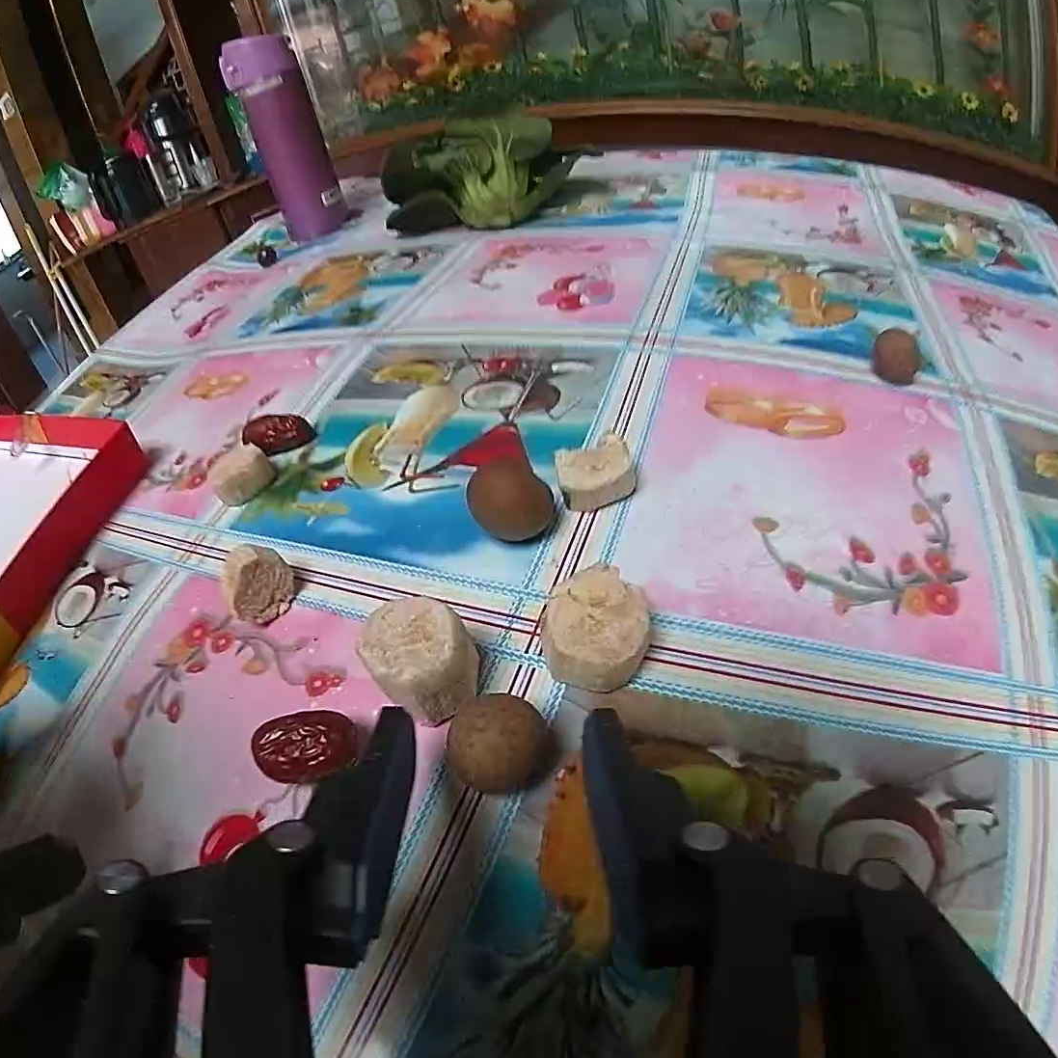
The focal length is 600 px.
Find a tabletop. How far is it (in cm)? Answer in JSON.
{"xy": [843, 516], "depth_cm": 16.2}
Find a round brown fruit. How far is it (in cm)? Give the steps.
Position in the image: (501, 743)
Edges: (503, 693), (503, 796)
Size in the image = 796 - 693 = 103 px
Actual size ≈ 2.2 cm
Distance = focal length · actual size / size in the image = 600 · 2.2 / 103 = 12.8 cm
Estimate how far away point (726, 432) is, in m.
0.195
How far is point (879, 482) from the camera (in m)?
0.167
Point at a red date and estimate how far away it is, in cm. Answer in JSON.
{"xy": [303, 745], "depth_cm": 13.0}
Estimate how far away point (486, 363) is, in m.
0.250
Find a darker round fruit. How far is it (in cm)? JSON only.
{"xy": [510, 501], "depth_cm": 16.8}
